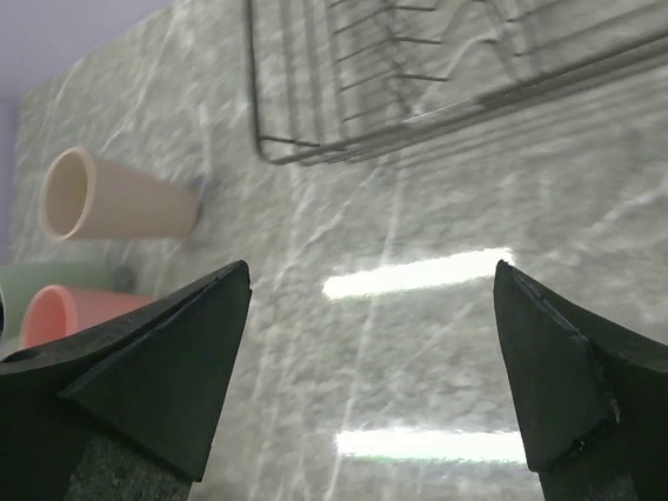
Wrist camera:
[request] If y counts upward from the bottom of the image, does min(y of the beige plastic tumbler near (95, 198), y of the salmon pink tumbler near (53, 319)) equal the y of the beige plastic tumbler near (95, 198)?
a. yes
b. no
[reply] b
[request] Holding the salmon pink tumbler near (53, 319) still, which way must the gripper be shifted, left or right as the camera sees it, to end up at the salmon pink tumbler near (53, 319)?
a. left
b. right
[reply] a
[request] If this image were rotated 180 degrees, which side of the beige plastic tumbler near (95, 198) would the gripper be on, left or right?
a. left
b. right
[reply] a
